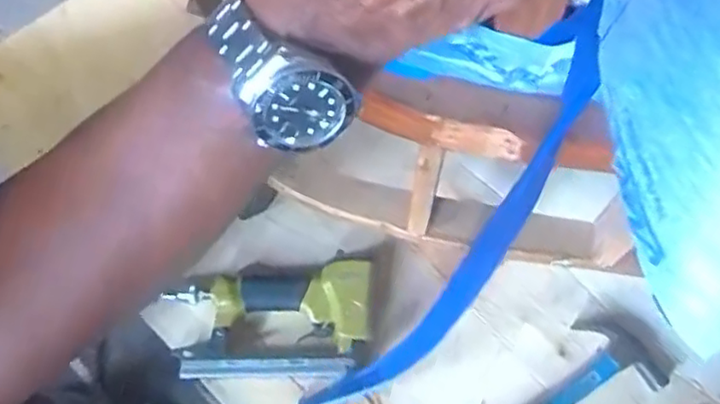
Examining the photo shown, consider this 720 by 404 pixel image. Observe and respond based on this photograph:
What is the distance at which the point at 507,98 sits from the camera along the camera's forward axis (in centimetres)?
42.4

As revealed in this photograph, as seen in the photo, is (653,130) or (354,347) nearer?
(653,130)

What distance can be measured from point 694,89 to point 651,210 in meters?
0.044

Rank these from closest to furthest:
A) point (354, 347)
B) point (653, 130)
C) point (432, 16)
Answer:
point (653, 130) < point (432, 16) < point (354, 347)

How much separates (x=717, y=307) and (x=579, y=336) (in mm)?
541

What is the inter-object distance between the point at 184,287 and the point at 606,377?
0.460 meters

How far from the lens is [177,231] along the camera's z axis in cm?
26.8

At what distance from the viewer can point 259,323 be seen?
2.321 ft

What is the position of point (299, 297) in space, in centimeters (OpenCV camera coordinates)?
(-6.4, 10.1, 69.1)

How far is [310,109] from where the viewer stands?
243 millimetres

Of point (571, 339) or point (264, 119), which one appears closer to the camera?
point (264, 119)

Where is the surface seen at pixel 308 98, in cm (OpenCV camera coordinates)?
(-1.9, -3.8, 23.9)

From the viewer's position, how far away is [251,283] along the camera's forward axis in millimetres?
698

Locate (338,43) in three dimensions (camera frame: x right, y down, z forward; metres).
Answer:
(-0.008, -0.058, 0.237)

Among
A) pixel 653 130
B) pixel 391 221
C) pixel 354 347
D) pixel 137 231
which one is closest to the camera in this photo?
pixel 653 130

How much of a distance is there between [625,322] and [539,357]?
0.107 m

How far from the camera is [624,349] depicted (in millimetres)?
718

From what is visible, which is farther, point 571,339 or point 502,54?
point 571,339

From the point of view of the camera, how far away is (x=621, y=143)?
215 mm

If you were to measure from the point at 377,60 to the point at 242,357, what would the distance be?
1.599 ft

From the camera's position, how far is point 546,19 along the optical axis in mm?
328

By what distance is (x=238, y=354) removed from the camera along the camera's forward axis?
0.671 m

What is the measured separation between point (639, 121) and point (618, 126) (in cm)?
1.0
